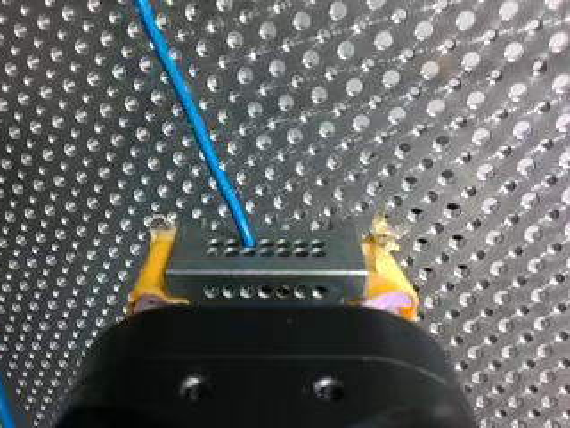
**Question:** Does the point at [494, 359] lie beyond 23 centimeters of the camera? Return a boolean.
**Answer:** true

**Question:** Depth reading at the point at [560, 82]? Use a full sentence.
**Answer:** From the viewpoint of this photo, the point at [560, 82] is 26.3 centimeters away.

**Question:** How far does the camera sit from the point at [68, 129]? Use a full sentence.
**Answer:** The point at [68, 129] appears at a camera distance of 34.8 centimeters.

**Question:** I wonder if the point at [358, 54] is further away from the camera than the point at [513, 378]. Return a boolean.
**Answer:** false

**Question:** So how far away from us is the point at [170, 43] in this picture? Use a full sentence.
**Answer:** Seen from the camera, the point at [170, 43] lies at a depth of 30.9 centimeters.

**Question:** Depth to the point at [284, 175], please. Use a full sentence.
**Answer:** From the viewpoint of this photo, the point at [284, 175] is 32.0 centimeters away.

